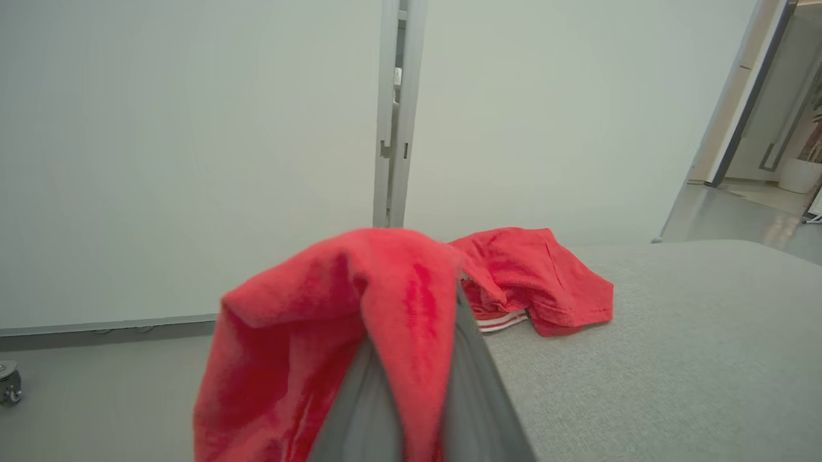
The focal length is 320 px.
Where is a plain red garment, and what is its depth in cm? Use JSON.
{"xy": [529, 276], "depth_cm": 36.8}
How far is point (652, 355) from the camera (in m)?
0.348
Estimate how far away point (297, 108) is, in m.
0.620
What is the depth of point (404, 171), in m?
0.737
